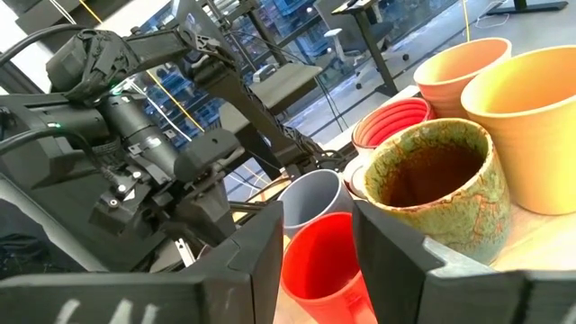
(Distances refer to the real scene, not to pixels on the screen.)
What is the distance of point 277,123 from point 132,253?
2.997m

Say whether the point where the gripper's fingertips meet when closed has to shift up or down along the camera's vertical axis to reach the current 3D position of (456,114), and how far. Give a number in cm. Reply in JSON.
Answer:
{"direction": "up", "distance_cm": 6.5}

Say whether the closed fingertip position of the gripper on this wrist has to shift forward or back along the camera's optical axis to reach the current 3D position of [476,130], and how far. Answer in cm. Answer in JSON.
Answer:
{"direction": "forward", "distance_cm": 11.1}

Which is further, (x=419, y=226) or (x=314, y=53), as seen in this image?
(x=314, y=53)

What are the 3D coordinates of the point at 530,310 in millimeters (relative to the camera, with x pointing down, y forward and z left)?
(18, 36, -29)

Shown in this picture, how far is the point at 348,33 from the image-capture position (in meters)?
3.465

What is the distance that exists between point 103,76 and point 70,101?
3.5cm

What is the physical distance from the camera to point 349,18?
11.122 feet

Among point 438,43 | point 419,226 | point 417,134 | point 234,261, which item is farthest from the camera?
point 438,43

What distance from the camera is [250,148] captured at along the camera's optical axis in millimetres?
1202

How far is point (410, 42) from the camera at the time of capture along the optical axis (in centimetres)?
391.8

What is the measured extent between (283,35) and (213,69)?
354.6 centimetres

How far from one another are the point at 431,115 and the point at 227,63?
356 mm

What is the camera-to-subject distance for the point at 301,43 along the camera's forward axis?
3785 mm

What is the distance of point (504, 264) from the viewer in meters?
0.245

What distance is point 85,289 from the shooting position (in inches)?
1.36

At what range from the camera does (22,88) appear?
21.68 inches

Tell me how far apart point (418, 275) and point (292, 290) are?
19.9 centimetres

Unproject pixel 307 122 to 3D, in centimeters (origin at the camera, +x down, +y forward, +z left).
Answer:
(-50.6, 372.5, -16.7)

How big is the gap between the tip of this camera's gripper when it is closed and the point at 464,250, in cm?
15.8

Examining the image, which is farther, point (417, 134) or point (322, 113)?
point (322, 113)

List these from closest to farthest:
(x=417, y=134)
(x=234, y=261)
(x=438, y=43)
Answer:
(x=234, y=261) < (x=417, y=134) < (x=438, y=43)

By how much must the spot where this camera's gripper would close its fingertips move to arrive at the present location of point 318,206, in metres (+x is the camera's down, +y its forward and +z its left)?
(0.035, 0.248, -0.019)

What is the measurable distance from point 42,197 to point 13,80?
2714 mm

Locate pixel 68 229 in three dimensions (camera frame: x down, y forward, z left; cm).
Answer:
(62.6, 272.2, 212.7)

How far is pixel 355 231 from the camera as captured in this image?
0.101 m

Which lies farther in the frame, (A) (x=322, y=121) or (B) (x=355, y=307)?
(A) (x=322, y=121)
